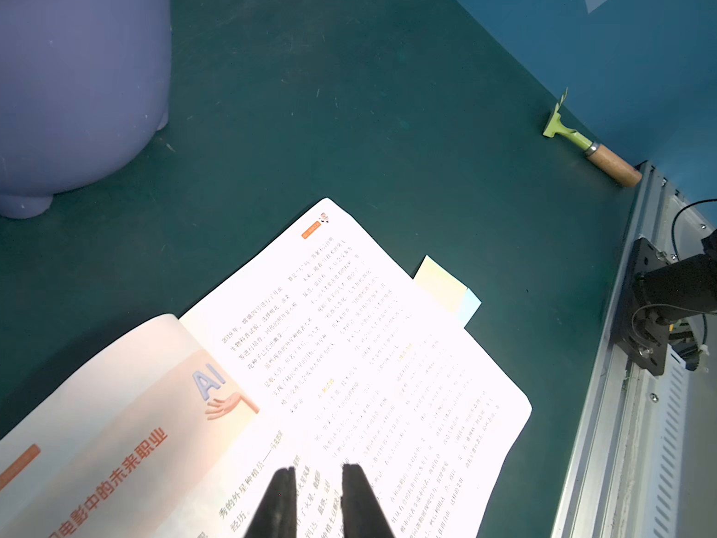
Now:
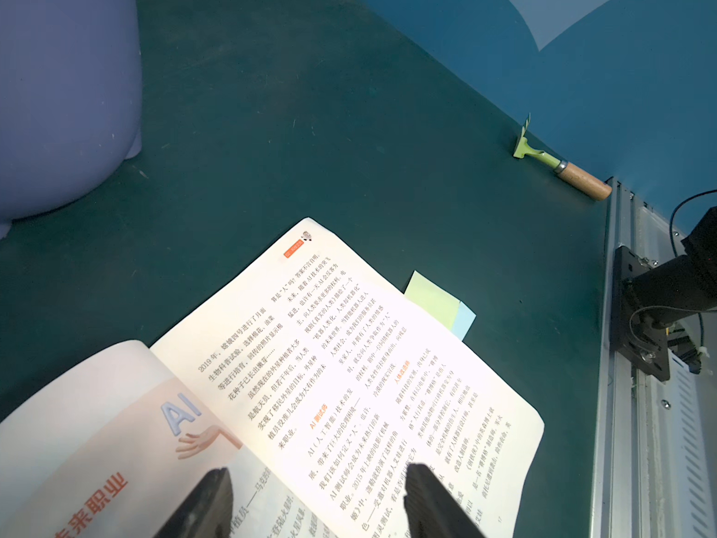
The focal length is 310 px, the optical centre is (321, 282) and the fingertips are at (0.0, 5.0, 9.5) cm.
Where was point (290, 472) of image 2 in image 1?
[299, 435]
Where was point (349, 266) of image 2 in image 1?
[363, 250]
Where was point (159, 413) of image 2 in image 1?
[191, 380]
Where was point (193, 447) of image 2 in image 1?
[220, 410]
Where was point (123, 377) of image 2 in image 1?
[160, 347]
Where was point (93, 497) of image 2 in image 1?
[140, 445]
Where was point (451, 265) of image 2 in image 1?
[462, 250]
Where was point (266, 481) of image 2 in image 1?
[279, 441]
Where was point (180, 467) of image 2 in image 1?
[209, 426]
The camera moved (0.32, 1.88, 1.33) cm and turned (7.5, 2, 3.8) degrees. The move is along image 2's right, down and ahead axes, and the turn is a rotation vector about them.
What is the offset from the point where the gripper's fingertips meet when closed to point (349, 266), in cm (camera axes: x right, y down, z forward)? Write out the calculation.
Match in image 1: (363, 250)
Lens distortion: small
Without the rotation = (363, 250) rotated by (-7.5, -2, -3.8) degrees = (351, 288)
Disparity in y = 288 - 266 = 22 px
Pixels from centre = 288 - 282 = 6 px
Depth = (focal length · move down - pixels from centre · move ahead) / disparity = (310 · 1.88 - 6 · 1.33) / 22 = (582.8 - 7.98) / 22 = 574.82 / 22 = 26.1 cm
Right of the camera = (x - centre x) · depth / focal length = (349 - 321) · 26.1 / 310 = 2.4 cm
Down from the camera = (y - centre y) · depth / focal length = (266 - 282) · 26.1 / 310 = -1.3 cm
From the fingertips = (right, down, depth) - fingertips = (2.4, -1.3, 26.1) - (0.0, 5.0, 9.5) = (2.4, -6.3, 16.6) cm
If I closed now, would that point be between the fingertips? no
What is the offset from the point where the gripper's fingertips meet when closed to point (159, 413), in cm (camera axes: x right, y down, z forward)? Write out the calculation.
Match in image 1: (191, 380)
Lens distortion: small
Without the rotation = (191, 380) rotated by (-7.5, -2, -3.8) degrees = (179, 438)
Disparity in y = 438 - 413 = 25 px
Pixels from centre = 438 - 282 = 156 px
Depth = (focal length · move down - pixels from centre · move ahead) / disparity = (310 · 1.88 - 156 · 1.33) / 25 = (582.8 - 207.48) / 25 = 375.32 / 25 = 15.0 cm
Right of the camera ≈ -7.8 cm
Down from the camera ≈ 5.9 cm
From the fingertips = (right, down, depth) - fingertips = (-7.8, 5.9, 15.0) - (0.0, 5.0, 9.5) = (-7.8, 0.9, 5.5) cm
If I closed now, would that point be between the fingertips? no
